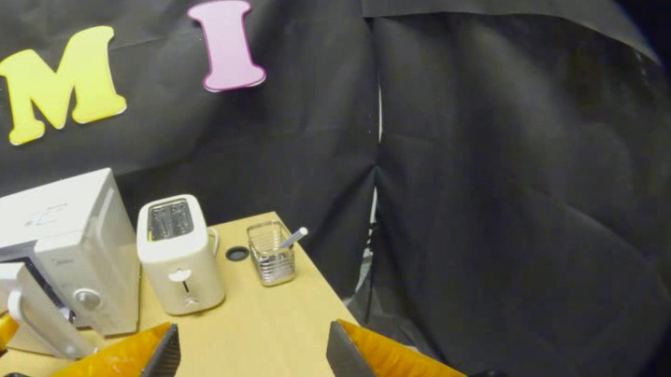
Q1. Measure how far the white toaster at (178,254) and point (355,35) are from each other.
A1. about 0.834 metres

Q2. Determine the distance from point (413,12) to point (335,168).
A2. about 0.615 metres

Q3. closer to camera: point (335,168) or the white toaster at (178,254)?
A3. the white toaster at (178,254)

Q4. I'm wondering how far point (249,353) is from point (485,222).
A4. about 0.673 metres

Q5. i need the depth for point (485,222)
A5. about 0.737 metres

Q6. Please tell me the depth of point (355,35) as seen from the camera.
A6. about 0.812 metres

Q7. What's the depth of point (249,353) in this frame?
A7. about 0.397 metres

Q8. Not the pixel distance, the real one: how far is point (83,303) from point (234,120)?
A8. about 0.633 metres

